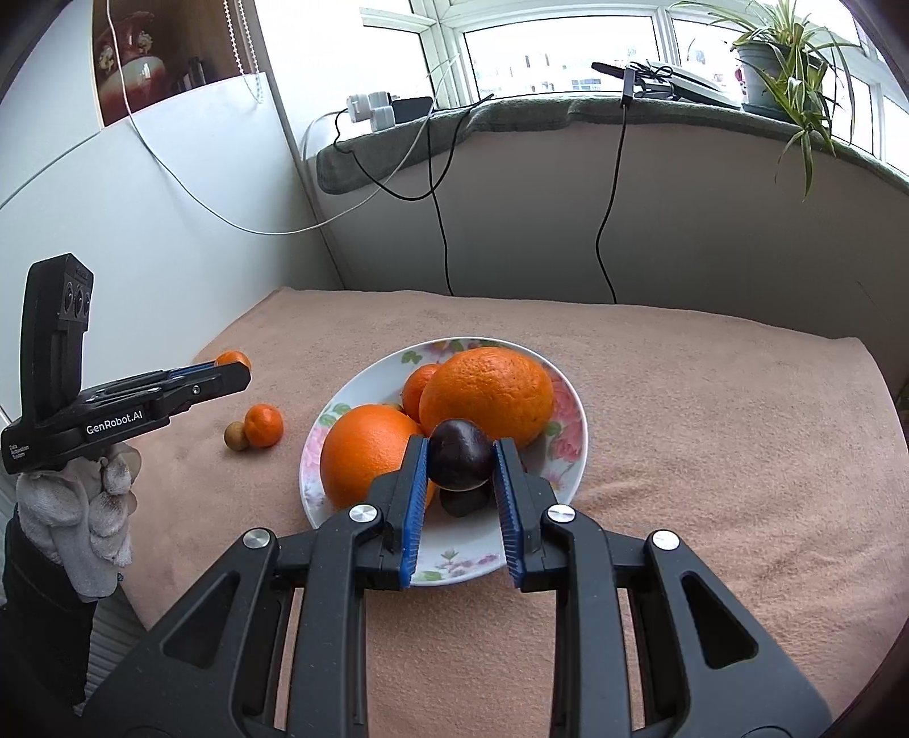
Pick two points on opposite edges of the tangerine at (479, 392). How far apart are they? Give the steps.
Actual size ≈ 6.7 cm
Endpoints: (426, 385), (552, 403)
Apparent size = sqrt((552 - 426)^2 + (403 - 385)^2) = 127 px
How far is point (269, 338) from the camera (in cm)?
41.3
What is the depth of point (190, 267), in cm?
38.2
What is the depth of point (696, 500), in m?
0.154
